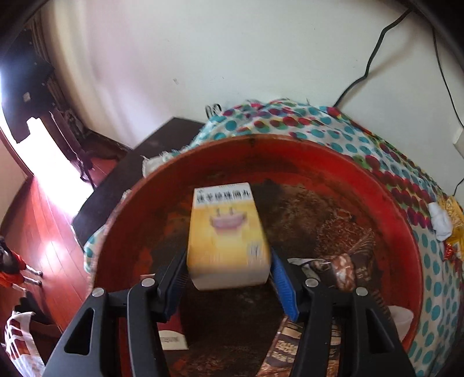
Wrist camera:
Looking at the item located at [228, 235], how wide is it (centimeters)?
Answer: About 4.7 centimetres.
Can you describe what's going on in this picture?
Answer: Dark gripper fingers reach over a large round brown container with a red rim, near a pale yellow-orange item with a white top edge. Other things lie in the container, including something with a brown pattern. It sits on a surface with a colorful dotted covering beside a pale wall, with a reddish floor visible at the left.
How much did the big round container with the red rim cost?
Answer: The photo doesn't show a price, so I can't tell what it cost.
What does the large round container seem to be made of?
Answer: It looks like wood, with a brown grain on the inside and a reddish rim, though it could be an imitation finish.
